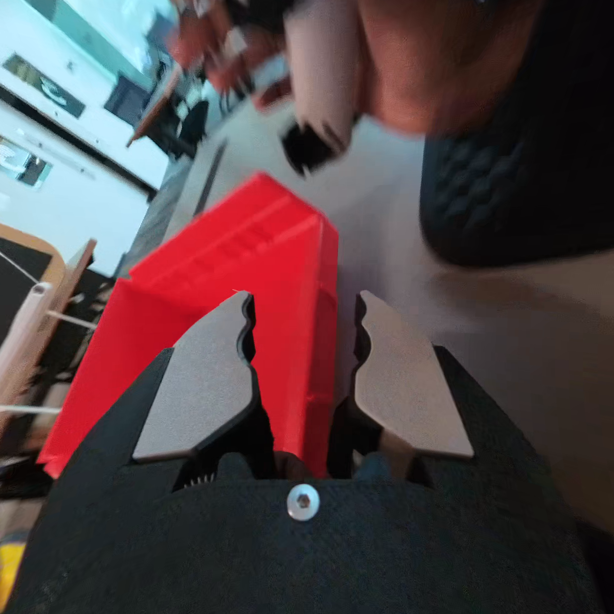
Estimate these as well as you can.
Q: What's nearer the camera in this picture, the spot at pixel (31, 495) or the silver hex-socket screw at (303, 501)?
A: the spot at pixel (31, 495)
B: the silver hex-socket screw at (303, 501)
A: B
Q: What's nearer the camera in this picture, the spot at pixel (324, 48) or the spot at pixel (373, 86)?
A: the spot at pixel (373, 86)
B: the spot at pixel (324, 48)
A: B
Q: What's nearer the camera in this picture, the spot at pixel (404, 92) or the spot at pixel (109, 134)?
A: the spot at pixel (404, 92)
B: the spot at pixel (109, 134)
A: A
